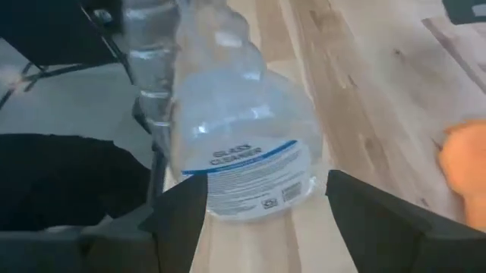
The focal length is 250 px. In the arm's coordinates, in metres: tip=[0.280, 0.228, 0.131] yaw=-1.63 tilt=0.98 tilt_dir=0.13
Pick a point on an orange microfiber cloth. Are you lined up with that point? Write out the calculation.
Orange microfiber cloth: at (463, 152)
Going straight down, the gripper lands at: (297, 244)
Gap right in the picture ≈ 0.159 m
Gap up in the picture ≈ 0.071 m
Picture right, in the arm's axes = (cos(yaw), sin(yaw)) = (cos(-1.63), sin(-1.63)) = (-0.059, -0.998)
Picture up, in the arm's axes = (-sin(yaw), cos(yaw)) = (0.998, -0.059)
Move = gap right × picture right + gap up × picture up = 0.159 × (-0.059, -0.998) + 0.071 × (0.998, -0.059) = (0.061, -0.163) m
Goal = tip + move = (0.280, 0.228) + (0.061, -0.163) = (0.341, 0.065) m
Distance to move = √(0.061² + (-0.163)²) = 0.174 m
Lined up (within 0.02 m)? 0.174 ≥ 0.02, so no
